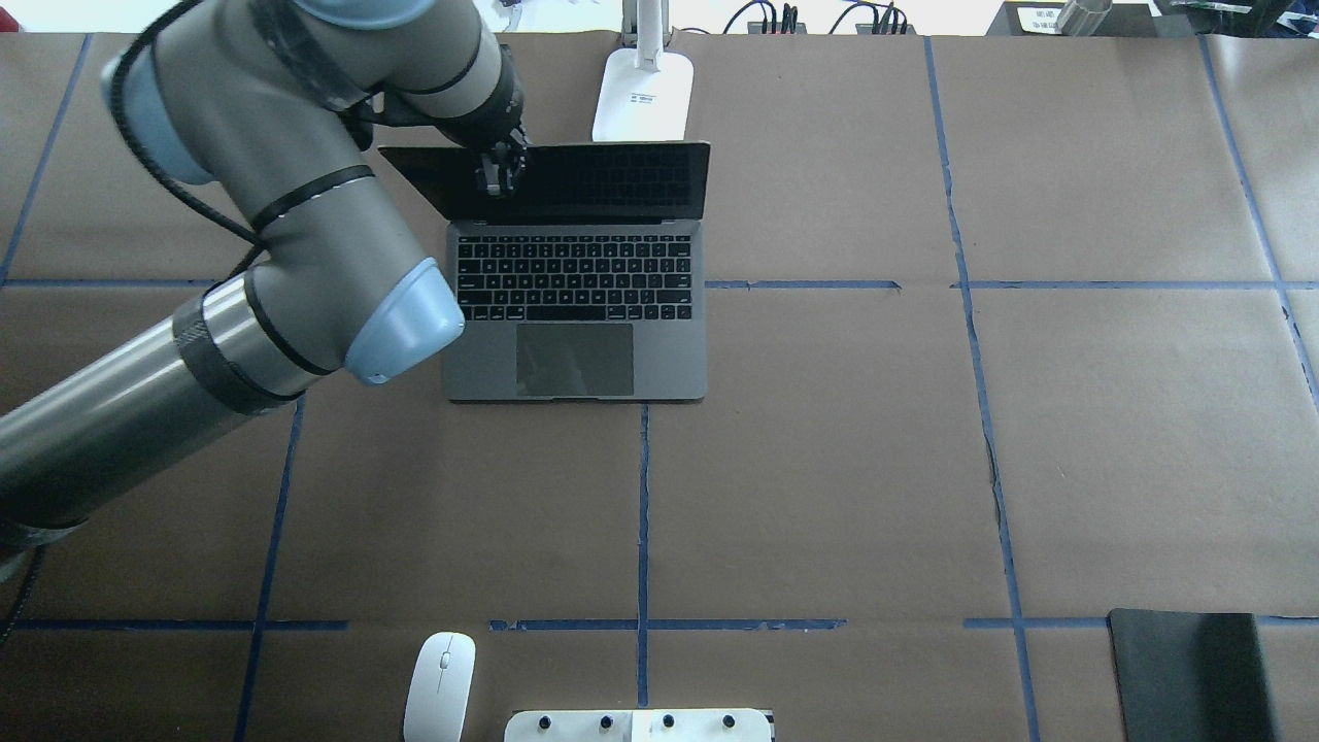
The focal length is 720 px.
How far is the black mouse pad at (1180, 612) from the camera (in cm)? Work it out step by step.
Endpoints: (1108, 612), (1253, 613)
Actual size ≈ 14.7 cm
Apparent size = √((1253 − 1108)² + (613 − 612)²) = 145 px
Depth = focal length × actual size / apparent size = 720 × 14.7 / 145 = 73.0 cm
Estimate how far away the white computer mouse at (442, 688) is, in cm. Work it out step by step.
Endpoints: (412, 683), (471, 693)
Actual size ≈ 5.8 cm
Apparent size = √((471 − 412)² + (693 − 683)²) = 60 px
Depth = focal length × actual size / apparent size = 720 × 5.8 / 60 = 69.6 cm
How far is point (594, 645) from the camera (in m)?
0.746
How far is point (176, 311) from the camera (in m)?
0.879
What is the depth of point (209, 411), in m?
0.413
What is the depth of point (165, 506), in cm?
79.3
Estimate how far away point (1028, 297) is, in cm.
89.5
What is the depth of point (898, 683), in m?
0.738
